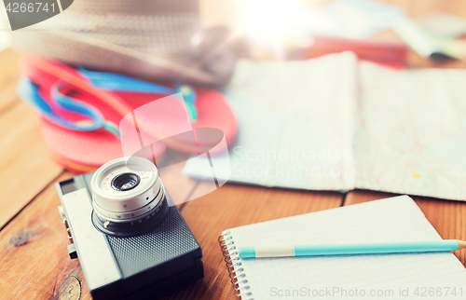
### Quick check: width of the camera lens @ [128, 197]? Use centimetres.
About 5.4 centimetres.

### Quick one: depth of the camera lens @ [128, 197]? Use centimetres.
About 32.3 centimetres.

